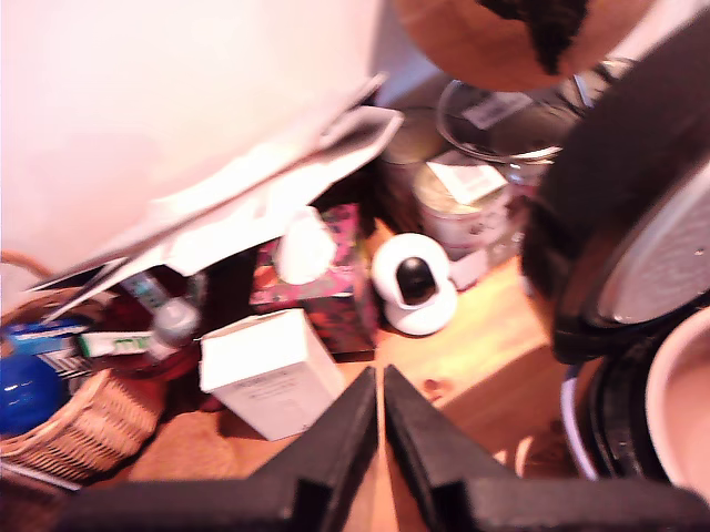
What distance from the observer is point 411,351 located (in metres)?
0.570

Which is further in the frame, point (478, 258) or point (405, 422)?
point (478, 258)

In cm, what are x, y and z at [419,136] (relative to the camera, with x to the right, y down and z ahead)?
(7.4, -15.6, 61.2)

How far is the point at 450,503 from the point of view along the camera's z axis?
2.46 inches

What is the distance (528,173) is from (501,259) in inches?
4.33

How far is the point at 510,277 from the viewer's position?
59.6 centimetres

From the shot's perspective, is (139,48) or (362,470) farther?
(139,48)

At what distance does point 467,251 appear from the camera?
568 mm

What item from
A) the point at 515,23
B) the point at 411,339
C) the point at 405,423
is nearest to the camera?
the point at 405,423

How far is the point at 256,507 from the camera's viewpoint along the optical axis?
0.055 metres

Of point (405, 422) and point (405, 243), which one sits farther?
point (405, 243)

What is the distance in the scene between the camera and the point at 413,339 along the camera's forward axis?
1.899 ft

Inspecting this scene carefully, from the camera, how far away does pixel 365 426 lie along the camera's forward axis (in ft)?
0.334

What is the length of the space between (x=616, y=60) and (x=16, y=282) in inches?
31.09

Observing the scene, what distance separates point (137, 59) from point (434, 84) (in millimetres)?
364

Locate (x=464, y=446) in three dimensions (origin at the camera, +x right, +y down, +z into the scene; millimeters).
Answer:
(18, 32, 88)

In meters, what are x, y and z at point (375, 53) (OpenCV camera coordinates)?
(0.021, -0.270, 0.646)

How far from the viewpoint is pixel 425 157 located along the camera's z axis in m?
0.587

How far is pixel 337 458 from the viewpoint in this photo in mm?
85

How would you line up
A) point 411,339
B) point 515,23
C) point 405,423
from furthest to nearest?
point 411,339 → point 515,23 → point 405,423

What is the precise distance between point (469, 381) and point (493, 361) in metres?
0.034

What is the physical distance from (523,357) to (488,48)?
12.15 inches

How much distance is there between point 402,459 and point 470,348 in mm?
473
